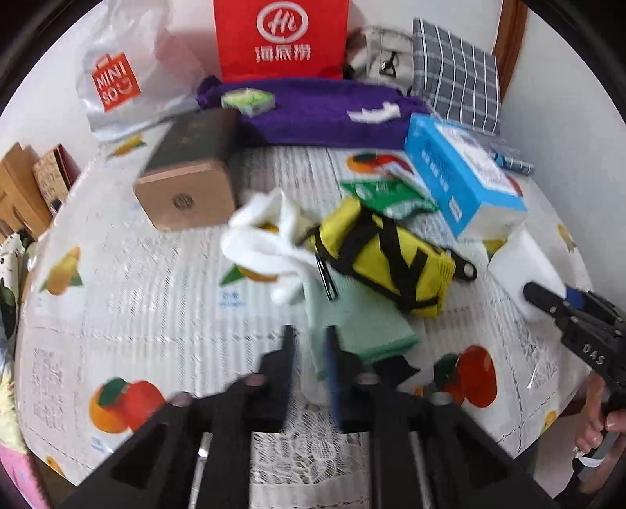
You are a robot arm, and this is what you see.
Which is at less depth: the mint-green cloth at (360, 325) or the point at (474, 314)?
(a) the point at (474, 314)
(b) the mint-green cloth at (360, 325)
b
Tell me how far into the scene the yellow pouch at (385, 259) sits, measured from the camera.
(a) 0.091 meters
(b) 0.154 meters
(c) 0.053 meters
b
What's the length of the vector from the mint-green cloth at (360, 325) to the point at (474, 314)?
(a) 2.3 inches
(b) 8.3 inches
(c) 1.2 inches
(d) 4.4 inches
d
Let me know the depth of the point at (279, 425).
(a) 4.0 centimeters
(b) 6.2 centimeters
b
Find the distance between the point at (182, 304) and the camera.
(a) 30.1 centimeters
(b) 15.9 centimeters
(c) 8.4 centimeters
b
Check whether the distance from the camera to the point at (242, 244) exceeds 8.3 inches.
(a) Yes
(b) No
b
